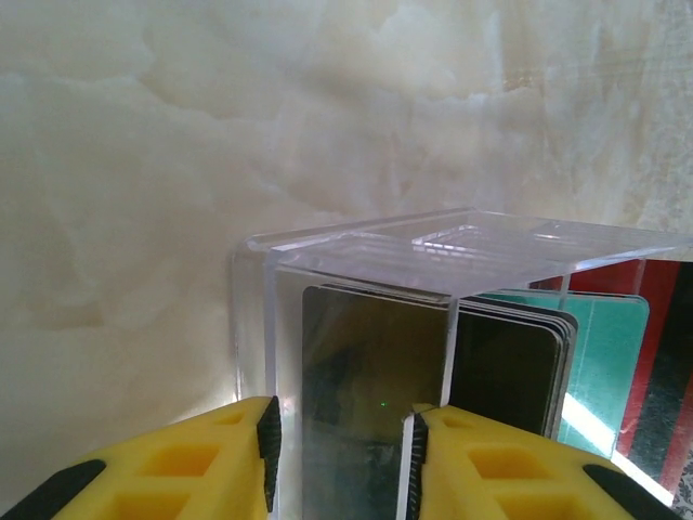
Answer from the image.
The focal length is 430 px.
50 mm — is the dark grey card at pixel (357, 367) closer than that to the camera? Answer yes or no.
no
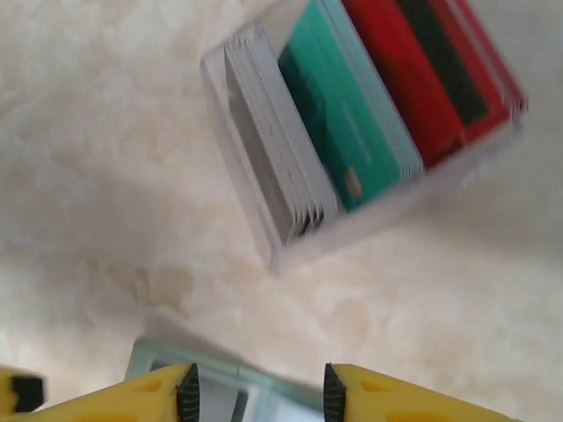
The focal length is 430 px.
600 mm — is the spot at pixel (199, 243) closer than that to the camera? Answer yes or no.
yes
